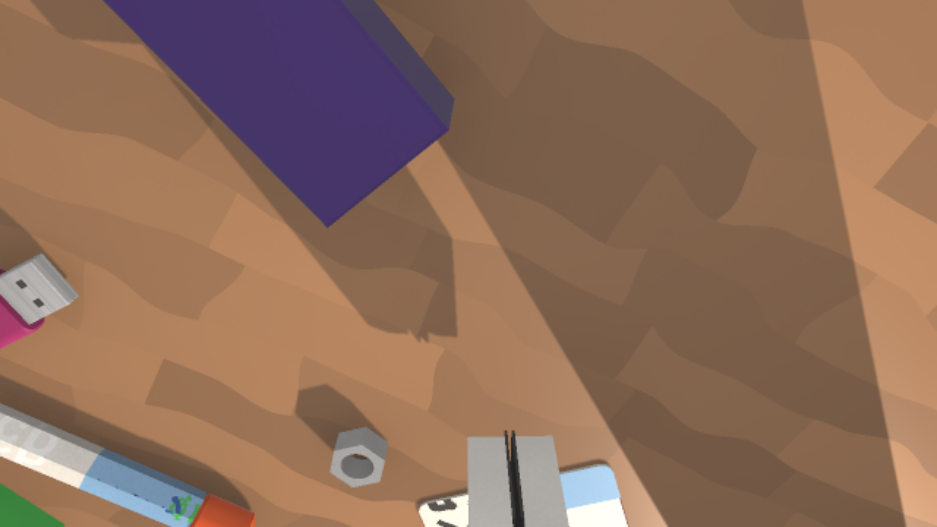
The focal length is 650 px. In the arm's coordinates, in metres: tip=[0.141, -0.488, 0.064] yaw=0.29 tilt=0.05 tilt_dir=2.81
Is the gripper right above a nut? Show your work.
Nut: pixel (356, 466)
Where the gripper would land: (506, 416)
Error right in the picture ≈ -0.039 m
Error up in the picture ≈ -0.015 m
Picture right, in the arm's axes = (cos(yaw), sin(yaw)) = (cos(0.29), sin(0.29)) = (0.958, 0.286)
Picture up, in the arm's axes = (-sin(yaw), cos(yaw)) = (-0.286, 0.958)
Move = error right * picture right + error up * picture up = -0.039 * (0.958, 0.286) + (-0.015) * (-0.286, 0.958) = (-0.033, -0.026) m
Target = tip + move = (0.141, -0.488) + (-0.033, -0.026) = (0.108, -0.514) m
Distance to move = sqrt((-0.033)^2 + (-0.026)^2) = 0.042 m
Lined up (within 0.02 m)? 0.042 >= 0.02, so no
